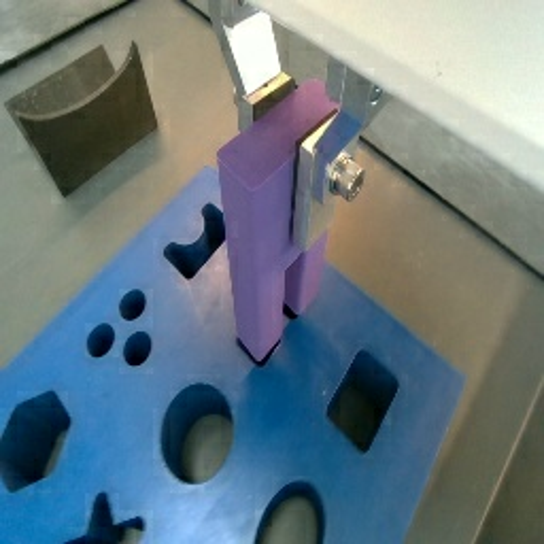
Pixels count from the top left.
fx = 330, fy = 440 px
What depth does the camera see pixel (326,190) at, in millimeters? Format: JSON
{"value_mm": 118}
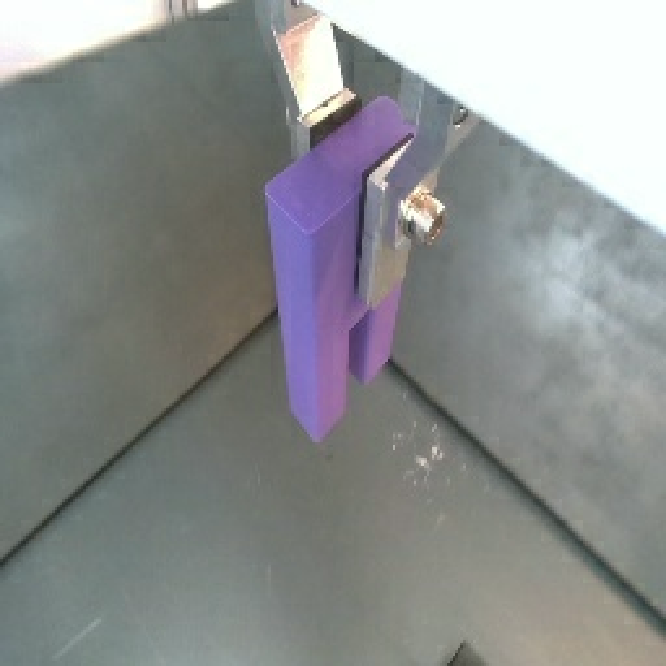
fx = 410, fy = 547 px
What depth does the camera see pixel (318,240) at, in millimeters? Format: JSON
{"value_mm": 124}
